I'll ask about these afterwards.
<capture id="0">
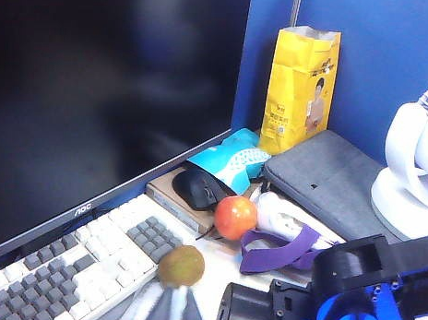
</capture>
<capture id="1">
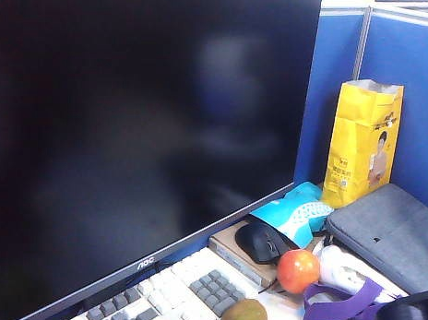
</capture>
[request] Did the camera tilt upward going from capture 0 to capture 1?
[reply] yes
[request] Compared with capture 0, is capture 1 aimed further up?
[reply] yes
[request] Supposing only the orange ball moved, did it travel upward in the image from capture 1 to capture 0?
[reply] yes
